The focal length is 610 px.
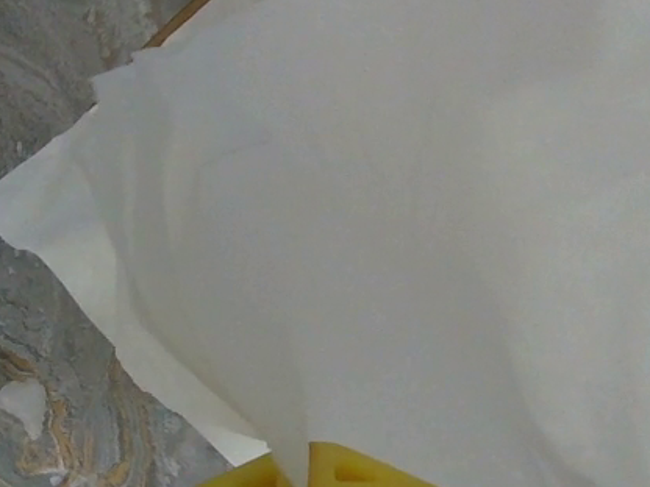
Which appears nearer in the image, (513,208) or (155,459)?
(513,208)

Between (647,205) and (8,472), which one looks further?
(8,472)

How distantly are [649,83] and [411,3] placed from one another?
0.237 feet

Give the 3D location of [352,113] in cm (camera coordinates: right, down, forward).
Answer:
(0.7, -3.5, 16.3)

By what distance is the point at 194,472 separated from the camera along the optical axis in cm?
21.0

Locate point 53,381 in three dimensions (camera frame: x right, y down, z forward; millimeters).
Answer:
(-96, 49, 211)

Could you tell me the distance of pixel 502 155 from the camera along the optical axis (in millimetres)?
171

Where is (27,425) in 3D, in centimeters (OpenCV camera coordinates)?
(-10.6, 6.5, 21.1)

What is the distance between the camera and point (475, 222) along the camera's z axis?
171 mm

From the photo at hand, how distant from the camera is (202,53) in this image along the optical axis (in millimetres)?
152

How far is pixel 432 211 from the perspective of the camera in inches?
6.70

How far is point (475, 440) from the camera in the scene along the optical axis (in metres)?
0.169

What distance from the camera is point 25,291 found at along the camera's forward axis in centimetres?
21.0

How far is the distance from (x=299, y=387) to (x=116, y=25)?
138 mm

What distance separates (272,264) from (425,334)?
0.154ft

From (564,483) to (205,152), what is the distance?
0.135 meters

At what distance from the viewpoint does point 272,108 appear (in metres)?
0.160

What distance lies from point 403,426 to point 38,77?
0.168 meters

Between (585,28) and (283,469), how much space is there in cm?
15.0

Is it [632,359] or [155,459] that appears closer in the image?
[632,359]

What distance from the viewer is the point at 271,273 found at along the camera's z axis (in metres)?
0.161
